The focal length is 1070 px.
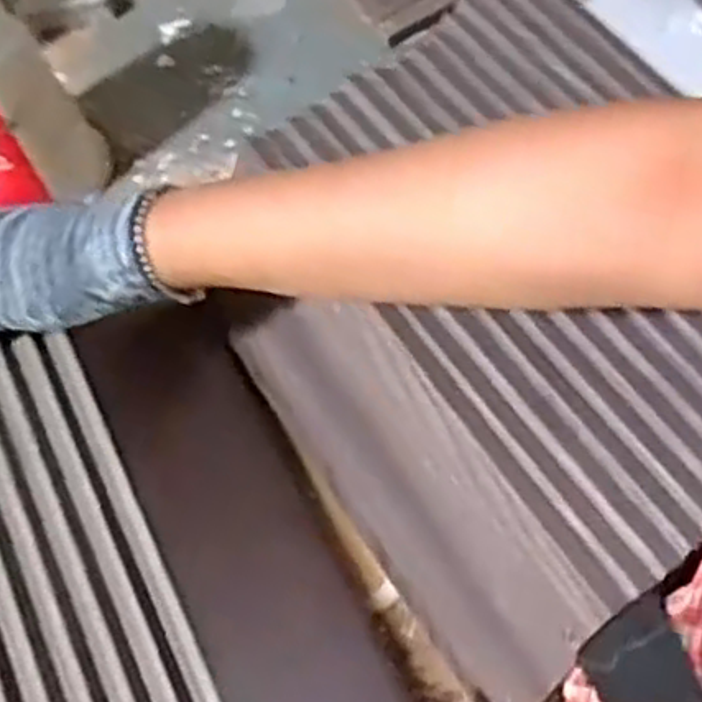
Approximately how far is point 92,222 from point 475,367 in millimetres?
181

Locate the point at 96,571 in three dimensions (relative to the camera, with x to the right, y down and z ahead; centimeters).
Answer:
(-10.6, 9.2, 47.9)

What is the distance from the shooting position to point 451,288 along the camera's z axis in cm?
42.5

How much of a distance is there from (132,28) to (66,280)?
1.126ft

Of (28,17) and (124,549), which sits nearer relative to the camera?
(124,549)

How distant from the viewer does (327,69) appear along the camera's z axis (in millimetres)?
717

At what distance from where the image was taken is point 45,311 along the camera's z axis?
0.48 m

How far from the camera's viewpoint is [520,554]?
45.9 centimetres

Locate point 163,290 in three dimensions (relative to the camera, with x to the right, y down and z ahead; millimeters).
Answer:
(-81, -28, 478)

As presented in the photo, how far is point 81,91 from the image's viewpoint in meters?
0.75

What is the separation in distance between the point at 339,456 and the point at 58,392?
140 mm

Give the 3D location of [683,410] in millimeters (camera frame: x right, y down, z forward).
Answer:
(146, 26, 461)

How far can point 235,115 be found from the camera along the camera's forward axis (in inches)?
28.36

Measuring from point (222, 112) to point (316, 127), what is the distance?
172 millimetres

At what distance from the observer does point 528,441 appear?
468 mm

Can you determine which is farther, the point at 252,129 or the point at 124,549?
the point at 252,129

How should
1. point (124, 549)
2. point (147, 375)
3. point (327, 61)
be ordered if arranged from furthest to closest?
point (327, 61) > point (147, 375) > point (124, 549)

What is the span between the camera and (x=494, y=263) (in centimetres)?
40.3

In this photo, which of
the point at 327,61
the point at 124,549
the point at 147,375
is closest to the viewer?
the point at 124,549

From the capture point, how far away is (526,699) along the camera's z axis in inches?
18.98

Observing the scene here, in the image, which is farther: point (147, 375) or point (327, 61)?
point (327, 61)

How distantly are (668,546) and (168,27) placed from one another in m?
0.51
